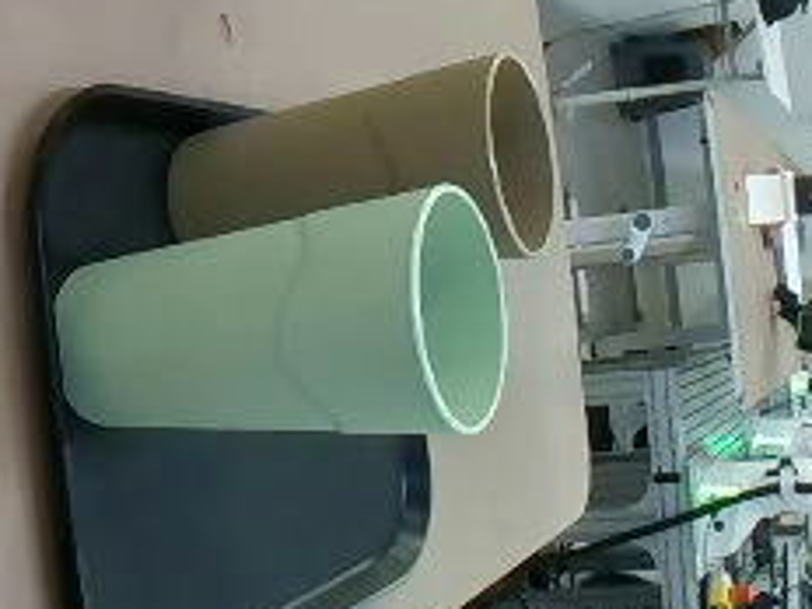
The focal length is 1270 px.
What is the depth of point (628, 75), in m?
4.998
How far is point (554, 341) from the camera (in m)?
1.074
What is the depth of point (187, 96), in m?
0.592
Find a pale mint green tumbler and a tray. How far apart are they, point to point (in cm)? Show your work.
Pale mint green tumbler: at (348, 320), depth ≈ 40.9 cm
Tray: at (215, 547), depth ≈ 57.2 cm
Gap across the image ≈ 12.1 cm
Depth gap = 57.2 − 40.9 = 16.3 cm
Total distance = √(gap across the image² + depth gap²) = √(12.1² + 16.3²) = 20.3 cm
